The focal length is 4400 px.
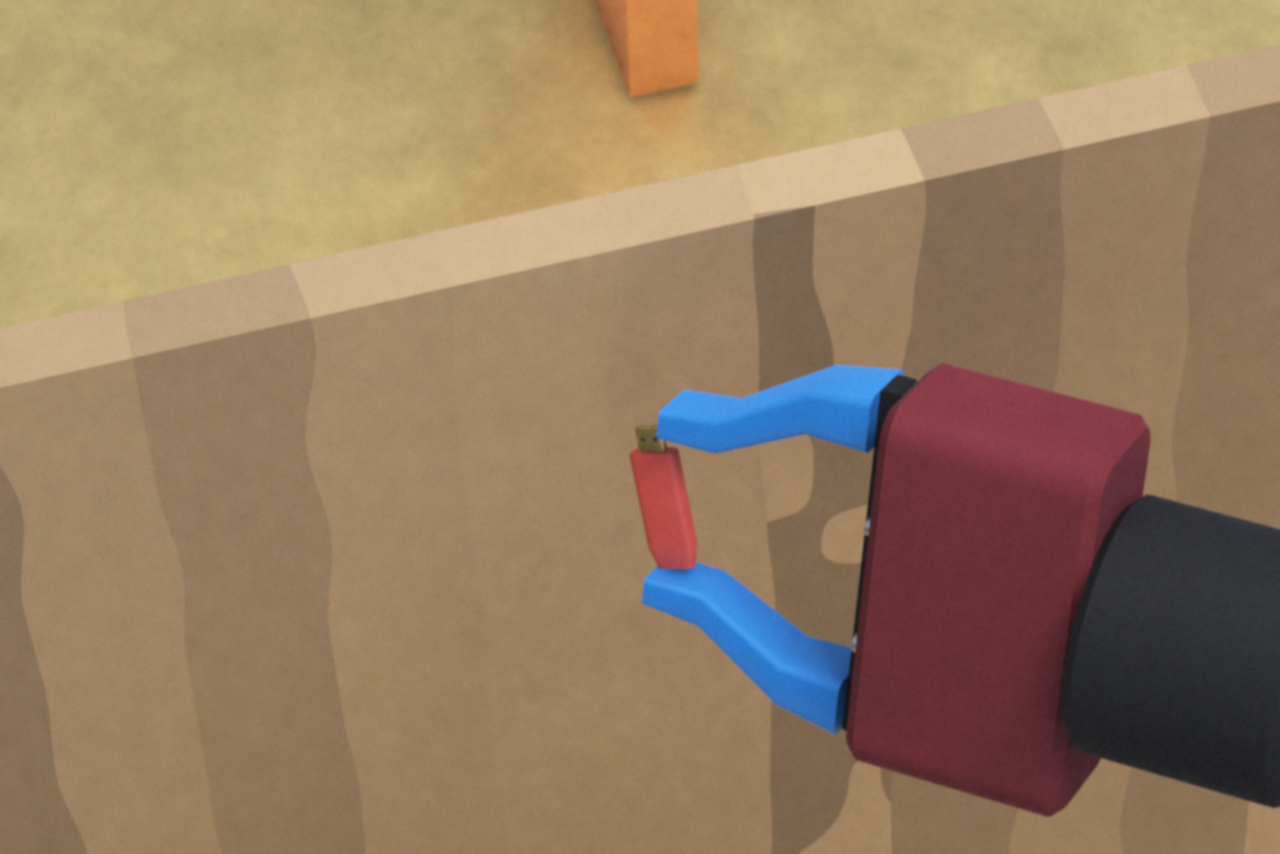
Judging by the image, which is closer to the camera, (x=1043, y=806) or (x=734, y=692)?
(x=1043, y=806)

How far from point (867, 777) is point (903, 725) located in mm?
283

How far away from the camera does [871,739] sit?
1143 mm

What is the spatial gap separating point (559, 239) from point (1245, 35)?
148.4 cm

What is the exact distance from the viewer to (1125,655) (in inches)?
42.88

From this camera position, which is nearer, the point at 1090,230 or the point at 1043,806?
the point at 1043,806

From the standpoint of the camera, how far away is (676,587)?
1.168m

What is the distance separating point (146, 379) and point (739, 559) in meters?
0.217

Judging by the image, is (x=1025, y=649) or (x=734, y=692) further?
(x=734, y=692)

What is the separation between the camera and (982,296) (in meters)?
1.240

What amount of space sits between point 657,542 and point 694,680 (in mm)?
183

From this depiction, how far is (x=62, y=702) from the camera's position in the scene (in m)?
1.270

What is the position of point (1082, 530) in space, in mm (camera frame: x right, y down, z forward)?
(110, 26, 1093)

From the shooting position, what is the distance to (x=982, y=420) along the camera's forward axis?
3.625 feet

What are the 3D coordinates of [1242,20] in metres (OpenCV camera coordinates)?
(0.358, -0.242, 2.614)

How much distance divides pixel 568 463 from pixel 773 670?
0.115 meters

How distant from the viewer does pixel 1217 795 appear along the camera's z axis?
1.485 metres

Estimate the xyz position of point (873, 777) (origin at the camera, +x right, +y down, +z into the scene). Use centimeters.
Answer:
(7.5, 11.3, 141.8)

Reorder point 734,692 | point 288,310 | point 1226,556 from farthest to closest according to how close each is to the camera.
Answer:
point 734,692, point 288,310, point 1226,556

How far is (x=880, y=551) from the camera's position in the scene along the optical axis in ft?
3.676

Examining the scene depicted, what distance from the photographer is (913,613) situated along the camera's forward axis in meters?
1.123

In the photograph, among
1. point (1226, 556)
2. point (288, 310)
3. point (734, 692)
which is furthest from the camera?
point (734, 692)

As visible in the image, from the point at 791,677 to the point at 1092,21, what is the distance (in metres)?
1.506
